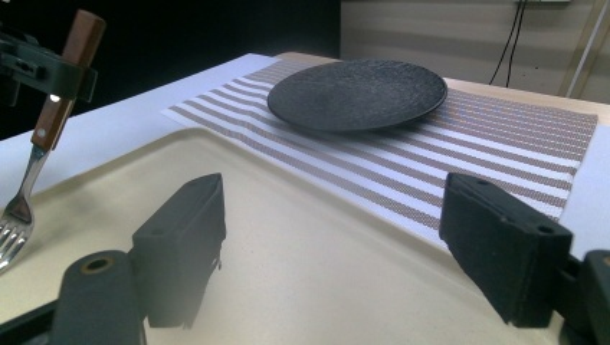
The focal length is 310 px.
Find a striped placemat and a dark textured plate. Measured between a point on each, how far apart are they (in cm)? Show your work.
Striped placemat: pixel (511, 143), depth ≈ 28.5 cm
Dark textured plate: pixel (358, 95), depth ≈ 38.9 cm
Offset in the image plane ≈ 14.0 cm
Depth offset = 38.9 - 28.5 = 10.4 cm
Total distance = √(offset in the image plane² + depth offset²) = √(14.0² + 10.4²) = 17.4 cm
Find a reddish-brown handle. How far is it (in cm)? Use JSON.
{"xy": [88, 25], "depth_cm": 20.6}
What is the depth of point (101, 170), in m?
0.309
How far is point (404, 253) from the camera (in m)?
0.196
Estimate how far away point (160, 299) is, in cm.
6.8
